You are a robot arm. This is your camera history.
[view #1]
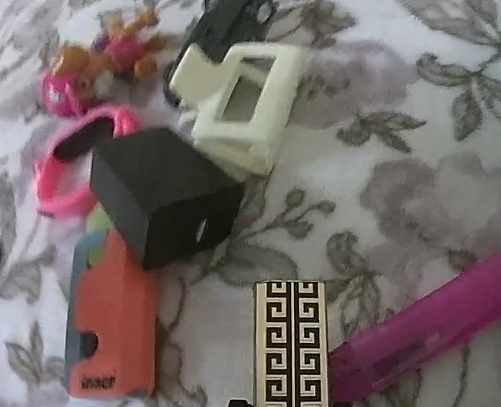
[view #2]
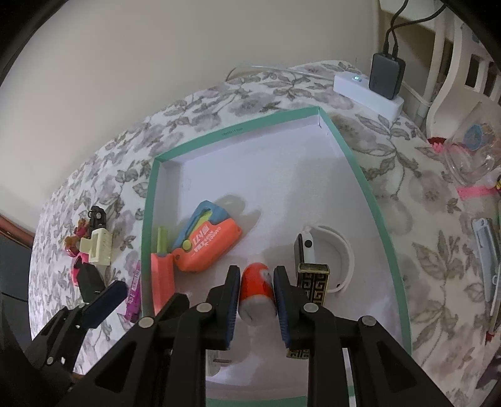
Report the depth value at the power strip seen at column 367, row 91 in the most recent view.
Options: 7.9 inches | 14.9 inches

7.9 inches

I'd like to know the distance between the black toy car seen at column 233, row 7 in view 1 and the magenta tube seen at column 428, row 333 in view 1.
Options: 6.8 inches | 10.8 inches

6.8 inches

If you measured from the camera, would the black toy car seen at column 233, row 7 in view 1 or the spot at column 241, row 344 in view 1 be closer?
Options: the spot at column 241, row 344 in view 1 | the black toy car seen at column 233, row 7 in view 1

the spot at column 241, row 344 in view 1

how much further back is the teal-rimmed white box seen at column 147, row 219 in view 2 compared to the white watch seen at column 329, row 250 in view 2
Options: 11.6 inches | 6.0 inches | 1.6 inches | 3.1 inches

1.6 inches

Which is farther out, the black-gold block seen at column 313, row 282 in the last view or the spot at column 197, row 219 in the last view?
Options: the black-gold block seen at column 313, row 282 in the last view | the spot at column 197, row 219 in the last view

the spot at column 197, row 219 in the last view

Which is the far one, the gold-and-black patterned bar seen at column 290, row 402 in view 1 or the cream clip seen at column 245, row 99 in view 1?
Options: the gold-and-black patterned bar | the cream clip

the cream clip

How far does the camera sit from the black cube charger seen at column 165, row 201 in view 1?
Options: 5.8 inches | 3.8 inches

5.8 inches

